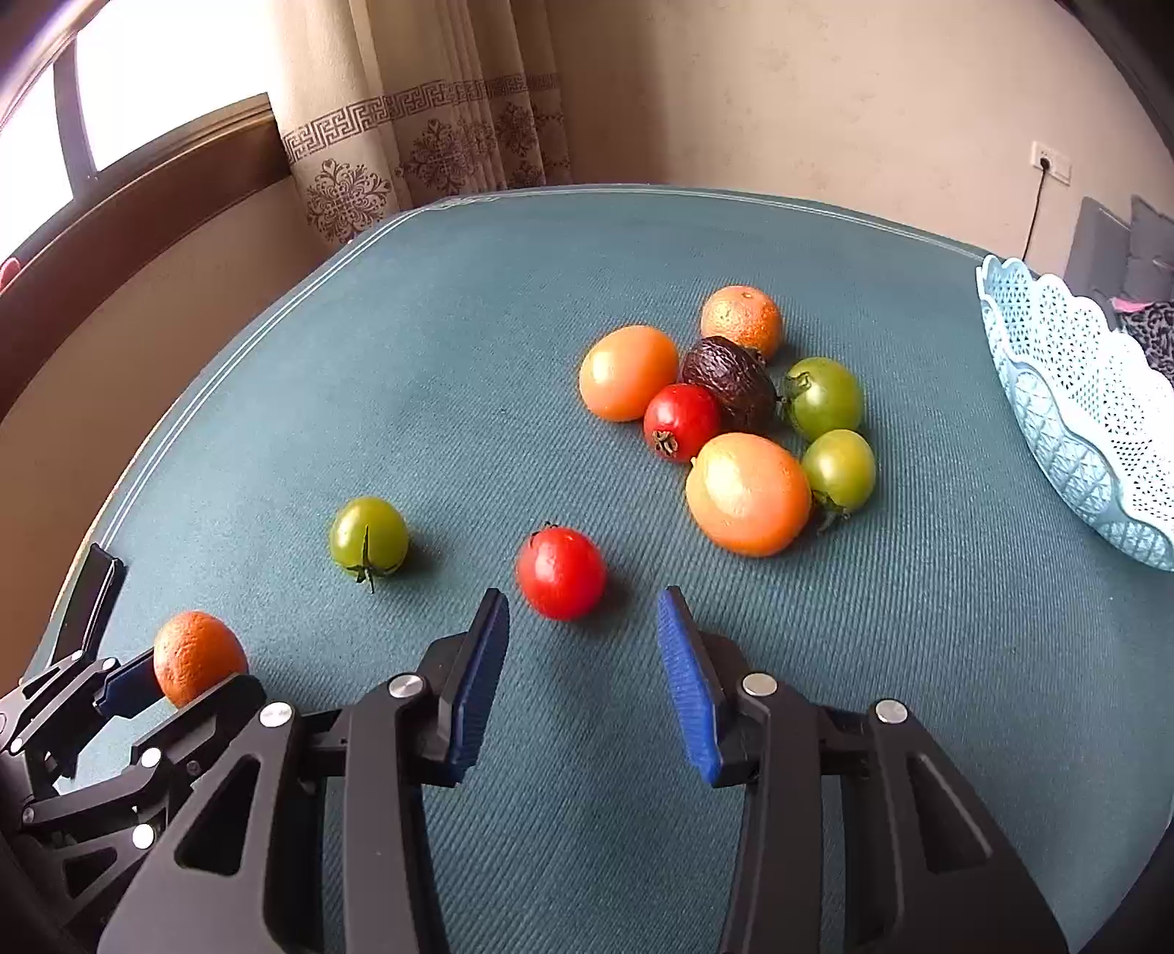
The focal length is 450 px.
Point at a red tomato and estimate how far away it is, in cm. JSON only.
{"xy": [560, 568], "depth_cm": 12.6}
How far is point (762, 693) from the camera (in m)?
0.073
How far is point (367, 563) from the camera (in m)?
0.139
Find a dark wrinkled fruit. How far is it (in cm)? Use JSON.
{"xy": [731, 372], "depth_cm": 15.0}
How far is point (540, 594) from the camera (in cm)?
12.7
